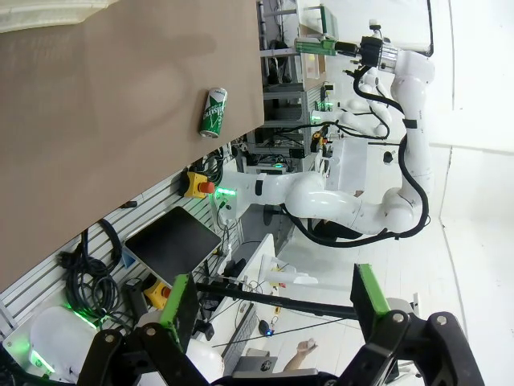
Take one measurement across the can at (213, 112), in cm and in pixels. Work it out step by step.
Real span ≈ 5.3 cm
Opposite edges: (203, 110), (223, 114)
Span in the image = √((223 − 203)² + (114 − 110)²) = 20 px
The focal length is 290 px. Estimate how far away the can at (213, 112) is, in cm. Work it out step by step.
Depth = focal length × real span / span in the image = 290 × 5.3 / 20 = 76.8 cm
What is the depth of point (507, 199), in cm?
362.8
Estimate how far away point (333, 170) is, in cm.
288.6
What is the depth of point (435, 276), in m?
3.189
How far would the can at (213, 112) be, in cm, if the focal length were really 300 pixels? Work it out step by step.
Depth = focal length × real span / span in the image = 300 × 5.3 / 20 = 79.5 cm
